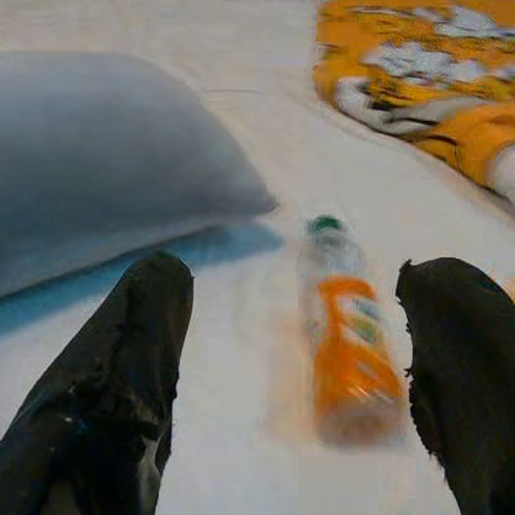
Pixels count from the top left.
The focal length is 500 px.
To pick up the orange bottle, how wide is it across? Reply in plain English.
Around 0.050 m, I'd say.
